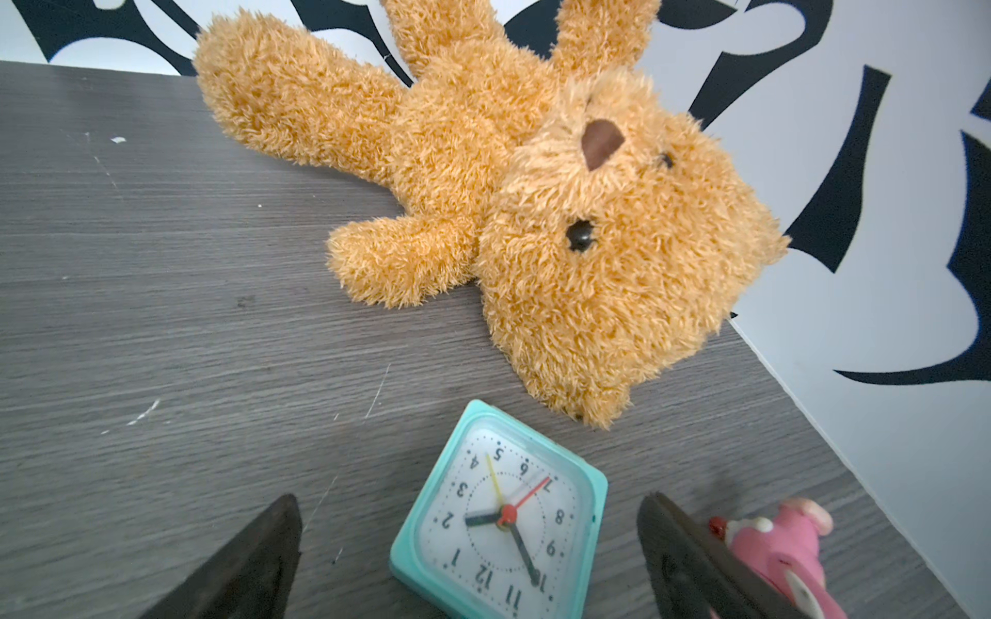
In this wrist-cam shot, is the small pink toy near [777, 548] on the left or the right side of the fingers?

Right

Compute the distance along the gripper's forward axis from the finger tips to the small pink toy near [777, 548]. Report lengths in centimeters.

1.7 centimeters

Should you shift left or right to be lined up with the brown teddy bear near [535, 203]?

Right

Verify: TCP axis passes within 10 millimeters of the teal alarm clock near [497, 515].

No

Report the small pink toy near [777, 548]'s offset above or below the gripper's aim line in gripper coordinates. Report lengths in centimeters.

Down: 4.3 centimeters

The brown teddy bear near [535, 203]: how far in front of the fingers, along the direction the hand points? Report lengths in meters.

0.080 meters

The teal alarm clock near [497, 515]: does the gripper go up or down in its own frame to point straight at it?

Down

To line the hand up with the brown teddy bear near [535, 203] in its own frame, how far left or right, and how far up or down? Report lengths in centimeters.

Right: 2.2 centimeters; up: 6.2 centimeters

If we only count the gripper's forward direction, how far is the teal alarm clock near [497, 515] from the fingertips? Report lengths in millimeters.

13 millimeters

